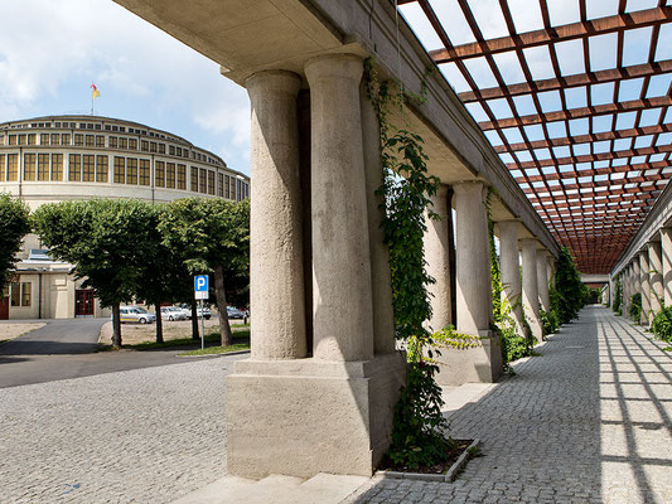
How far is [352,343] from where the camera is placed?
16.7 feet

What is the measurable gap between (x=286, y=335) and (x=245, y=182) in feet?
237

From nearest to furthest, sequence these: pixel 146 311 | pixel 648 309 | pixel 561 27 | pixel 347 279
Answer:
pixel 347 279
pixel 561 27
pixel 648 309
pixel 146 311

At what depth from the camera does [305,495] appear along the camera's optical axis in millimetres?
4283

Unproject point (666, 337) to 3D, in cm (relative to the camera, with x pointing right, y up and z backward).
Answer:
(1016, -262, -1834)

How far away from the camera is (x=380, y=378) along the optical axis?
5200 mm

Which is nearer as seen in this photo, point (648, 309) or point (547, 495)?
point (547, 495)

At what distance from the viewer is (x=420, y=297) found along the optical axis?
5694 millimetres

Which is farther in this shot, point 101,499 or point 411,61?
point 411,61

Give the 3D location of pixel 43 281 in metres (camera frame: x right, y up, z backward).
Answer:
(-27.26, -2.76, -52.74)

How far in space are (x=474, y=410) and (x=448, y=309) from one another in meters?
3.17

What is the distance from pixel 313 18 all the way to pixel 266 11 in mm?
410

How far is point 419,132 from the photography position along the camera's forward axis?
8.11 m

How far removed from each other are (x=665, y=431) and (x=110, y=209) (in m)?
24.4

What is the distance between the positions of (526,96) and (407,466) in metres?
7.84

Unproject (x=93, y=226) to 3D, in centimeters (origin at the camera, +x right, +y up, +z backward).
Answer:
(-1053, 112, -2472)

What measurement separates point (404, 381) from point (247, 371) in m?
1.62

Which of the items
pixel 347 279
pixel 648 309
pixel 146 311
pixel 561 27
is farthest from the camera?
pixel 146 311

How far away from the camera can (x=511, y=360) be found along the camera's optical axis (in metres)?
15.0

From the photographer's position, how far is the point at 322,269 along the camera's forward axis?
5.15m

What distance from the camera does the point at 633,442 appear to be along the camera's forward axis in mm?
6000

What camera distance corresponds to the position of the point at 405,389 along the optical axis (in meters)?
5.66

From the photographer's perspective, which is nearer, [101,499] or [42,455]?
[101,499]
